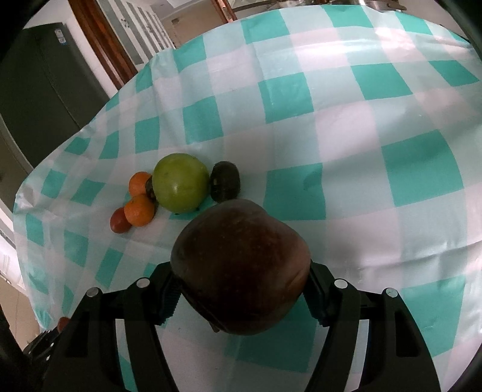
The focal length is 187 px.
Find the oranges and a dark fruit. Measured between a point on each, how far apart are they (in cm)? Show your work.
Oranges: at (138, 182), depth ≈ 22.1 cm
Dark fruit: at (225, 180), depth ≈ 17.3 cm
Offset across the image ≈ 12.3 cm
Depth offset = 22.1 - 17.3 = 4.8 cm
Distance = sqrt(offset across the image^2 + depth offset^2) = sqrt(12.3^2 + 4.8^2) = 13.2 cm
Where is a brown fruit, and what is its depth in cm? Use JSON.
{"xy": [241, 268], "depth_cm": 7.1}
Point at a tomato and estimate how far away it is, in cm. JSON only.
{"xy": [119, 219], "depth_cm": 21.0}
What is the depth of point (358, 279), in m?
0.095
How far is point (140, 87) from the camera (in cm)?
23.8
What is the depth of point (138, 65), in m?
0.890
